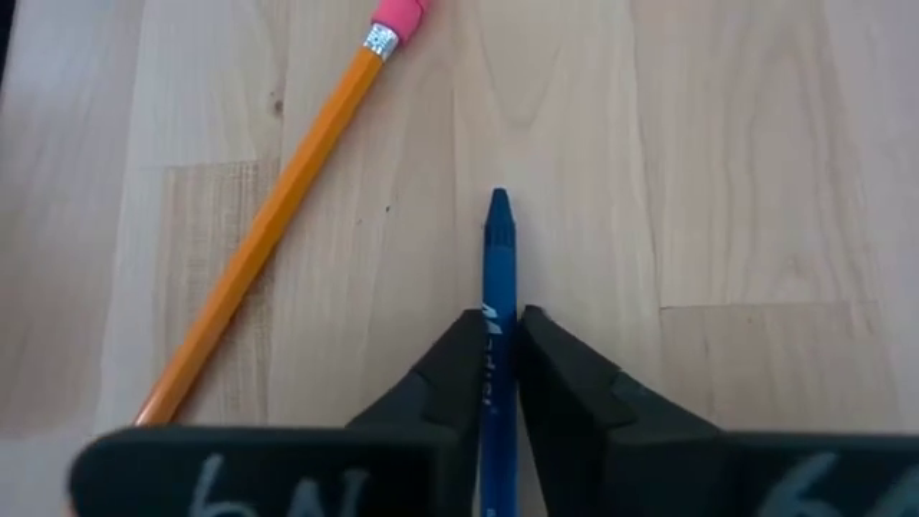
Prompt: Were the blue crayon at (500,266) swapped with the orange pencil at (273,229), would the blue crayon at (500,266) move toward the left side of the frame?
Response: Yes

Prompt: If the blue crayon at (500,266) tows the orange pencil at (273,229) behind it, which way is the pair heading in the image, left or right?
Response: Right

